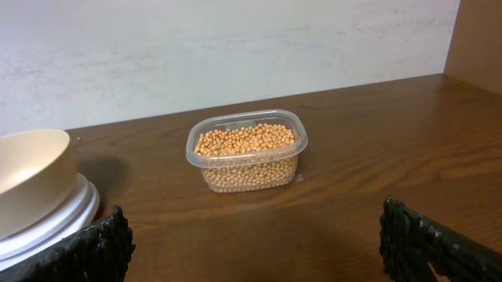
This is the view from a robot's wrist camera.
Quick sanity check: is the bowl at (37, 160) closer than 16 centimetres to the end effector tips? (Y/N) Answer: N
